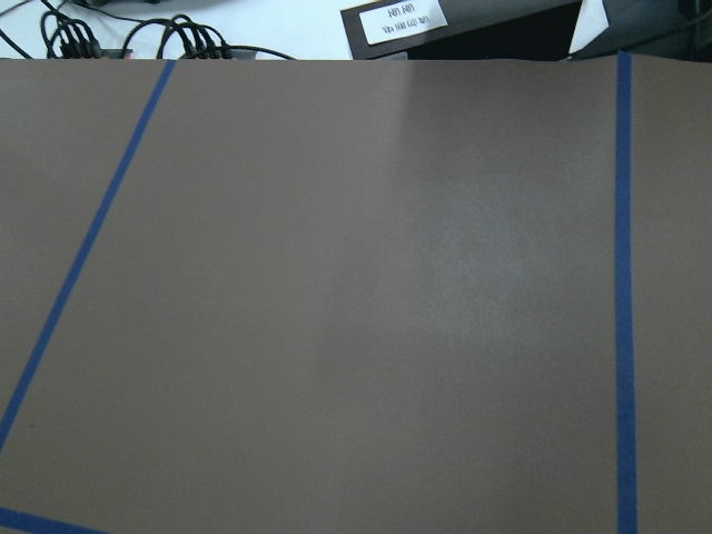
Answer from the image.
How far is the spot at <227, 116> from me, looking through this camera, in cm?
approx. 44.6 cm
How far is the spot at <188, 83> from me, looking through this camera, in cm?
approx. 47.1 cm
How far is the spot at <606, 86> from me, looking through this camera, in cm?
approx. 39.8 cm
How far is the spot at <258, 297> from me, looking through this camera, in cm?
approx. 36.8 cm
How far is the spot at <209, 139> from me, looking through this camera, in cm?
approx. 43.8 cm
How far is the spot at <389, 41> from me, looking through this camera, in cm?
approx. 50.1 cm
